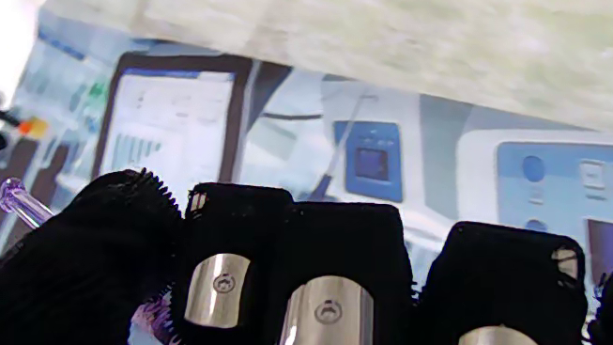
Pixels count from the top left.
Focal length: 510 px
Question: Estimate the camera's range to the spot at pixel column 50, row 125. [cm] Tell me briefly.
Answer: 110.7 cm.

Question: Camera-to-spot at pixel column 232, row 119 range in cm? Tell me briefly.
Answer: 81.3 cm from the camera.

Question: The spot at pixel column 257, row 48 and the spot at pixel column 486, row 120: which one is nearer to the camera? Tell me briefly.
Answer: The spot at pixel column 486, row 120 is in front.

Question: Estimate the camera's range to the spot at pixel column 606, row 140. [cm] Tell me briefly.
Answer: It's roughly 50.0 cm from the lens.

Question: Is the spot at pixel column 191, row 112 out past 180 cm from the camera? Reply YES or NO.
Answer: NO.

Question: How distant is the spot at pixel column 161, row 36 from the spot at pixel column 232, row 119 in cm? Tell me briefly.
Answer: They're about 17.0 cm apart.

